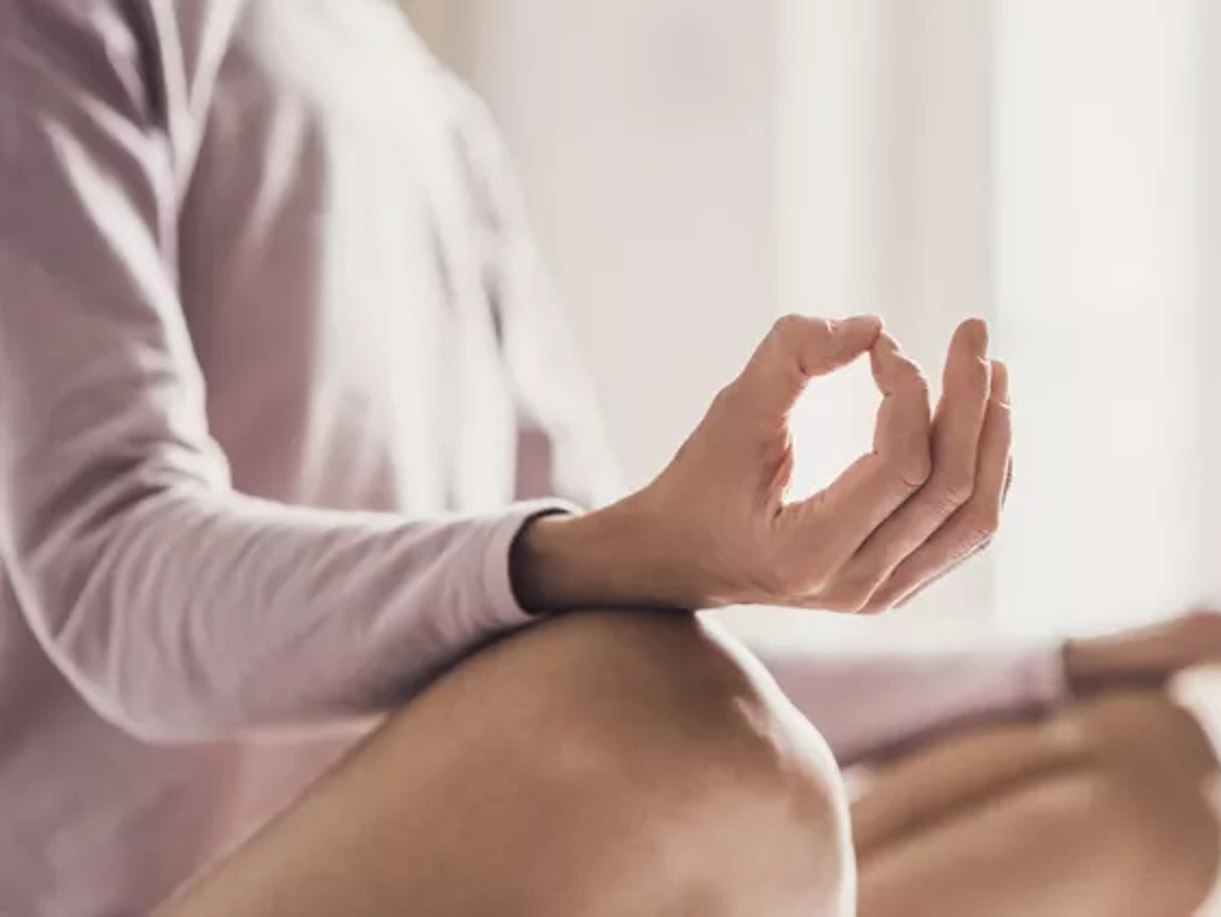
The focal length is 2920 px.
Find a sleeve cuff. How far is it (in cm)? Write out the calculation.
Location: (500, 563)
Endpoints: (487, 626), (533, 500)
Size in pixels = √((533 - 487)² + (626 - 500)²) = 134 px
Physical size ≈ 6.3 cm
Depth = focal length · physical size / size in pixels = 2920 · 6.3 / 134 = 137.3 cm
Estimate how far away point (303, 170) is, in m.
1.79
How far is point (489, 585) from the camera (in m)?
1.37
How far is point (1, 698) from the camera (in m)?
1.65
